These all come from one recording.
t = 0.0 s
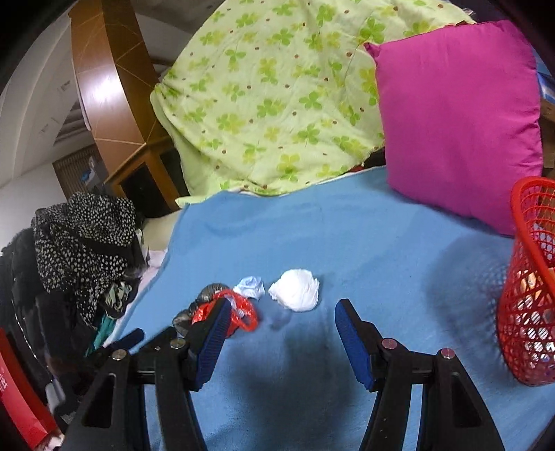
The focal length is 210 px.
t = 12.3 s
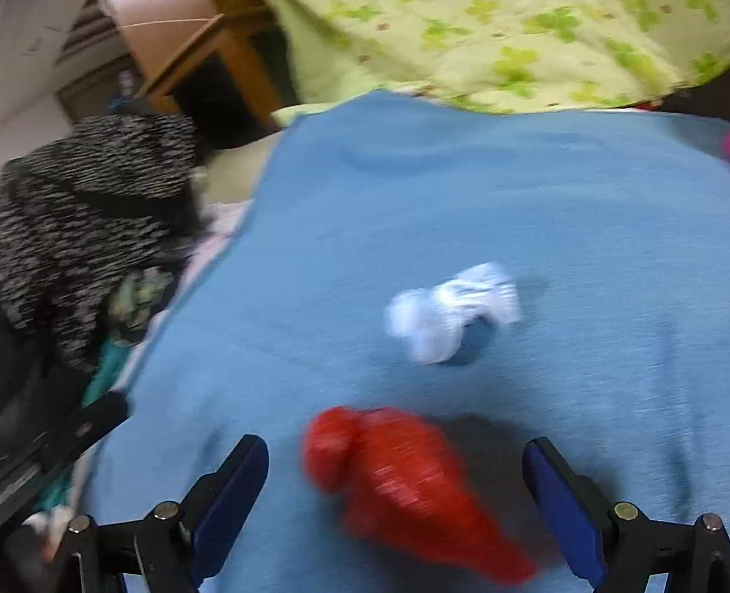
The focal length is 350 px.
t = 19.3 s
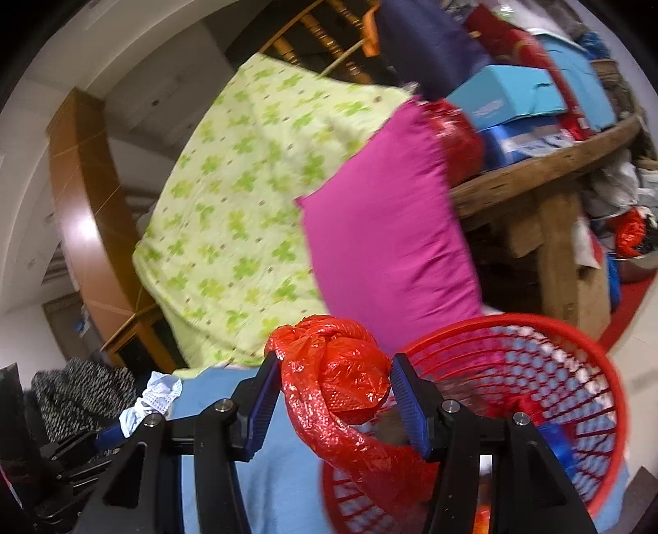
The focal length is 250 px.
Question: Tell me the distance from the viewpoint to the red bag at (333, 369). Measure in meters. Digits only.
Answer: 0.110

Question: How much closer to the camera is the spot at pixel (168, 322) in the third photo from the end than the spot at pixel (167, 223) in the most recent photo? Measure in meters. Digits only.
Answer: 0.687

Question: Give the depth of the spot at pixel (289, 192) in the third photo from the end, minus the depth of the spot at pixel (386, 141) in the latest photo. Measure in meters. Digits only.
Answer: 0.500

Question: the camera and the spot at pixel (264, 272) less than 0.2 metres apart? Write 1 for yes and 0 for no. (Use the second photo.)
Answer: 0

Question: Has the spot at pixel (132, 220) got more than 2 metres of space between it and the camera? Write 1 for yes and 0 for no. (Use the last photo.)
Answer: 0

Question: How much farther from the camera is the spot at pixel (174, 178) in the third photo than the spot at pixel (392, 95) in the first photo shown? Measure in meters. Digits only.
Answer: 0.735

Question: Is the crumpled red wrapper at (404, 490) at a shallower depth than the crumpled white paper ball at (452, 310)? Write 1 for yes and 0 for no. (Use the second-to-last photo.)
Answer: 1

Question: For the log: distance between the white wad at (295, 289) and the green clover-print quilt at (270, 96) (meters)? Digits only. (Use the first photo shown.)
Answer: 0.895

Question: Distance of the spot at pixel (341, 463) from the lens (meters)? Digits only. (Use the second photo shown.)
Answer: 0.122

